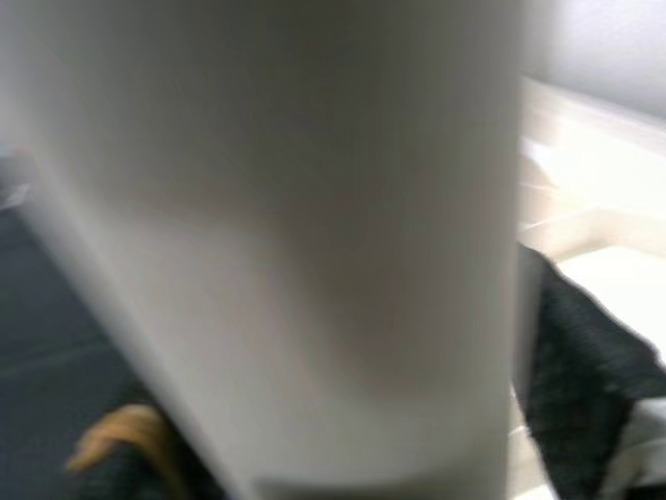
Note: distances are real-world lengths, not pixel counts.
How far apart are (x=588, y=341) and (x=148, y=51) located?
0.227ft

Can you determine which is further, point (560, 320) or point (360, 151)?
point (560, 320)

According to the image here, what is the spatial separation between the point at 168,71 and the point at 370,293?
3.4cm

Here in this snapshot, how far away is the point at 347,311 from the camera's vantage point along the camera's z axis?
0.053 metres

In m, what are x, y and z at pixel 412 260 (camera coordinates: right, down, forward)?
(0.009, 0.002, 0.052)

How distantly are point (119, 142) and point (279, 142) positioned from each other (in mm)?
19

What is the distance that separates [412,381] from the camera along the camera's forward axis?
5.9 cm

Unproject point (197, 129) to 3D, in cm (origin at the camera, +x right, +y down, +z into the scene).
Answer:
(-1.6, -1.3, 4.7)

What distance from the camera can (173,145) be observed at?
4.8 cm

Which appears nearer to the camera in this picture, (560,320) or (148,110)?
(148,110)

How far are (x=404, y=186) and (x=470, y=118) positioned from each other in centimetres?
1.1

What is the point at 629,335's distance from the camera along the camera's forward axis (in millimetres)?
62

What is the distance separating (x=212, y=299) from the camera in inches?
2.15

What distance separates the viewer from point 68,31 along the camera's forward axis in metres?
0.043

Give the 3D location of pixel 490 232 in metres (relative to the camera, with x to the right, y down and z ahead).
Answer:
(0.019, -0.001, 0.053)

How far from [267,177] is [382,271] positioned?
0.017 metres

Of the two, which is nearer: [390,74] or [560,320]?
[390,74]

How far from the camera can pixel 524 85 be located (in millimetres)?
50

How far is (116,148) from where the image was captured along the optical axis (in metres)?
0.049

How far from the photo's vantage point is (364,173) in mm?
48
